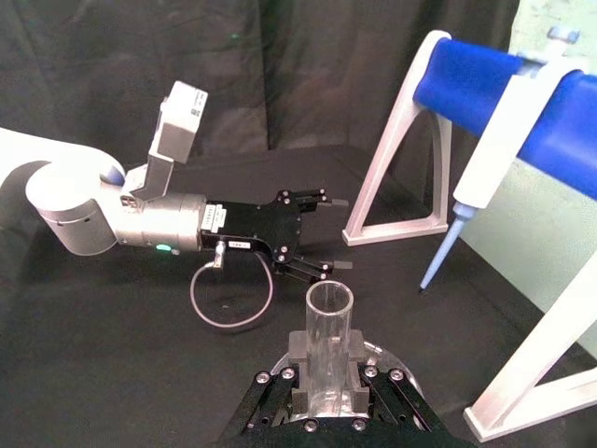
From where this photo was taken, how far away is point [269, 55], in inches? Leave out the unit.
27
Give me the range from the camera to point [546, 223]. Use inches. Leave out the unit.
29
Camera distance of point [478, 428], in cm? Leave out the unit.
31
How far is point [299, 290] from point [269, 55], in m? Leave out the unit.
0.46
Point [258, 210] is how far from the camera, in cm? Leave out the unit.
37
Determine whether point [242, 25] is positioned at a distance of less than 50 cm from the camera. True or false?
False.
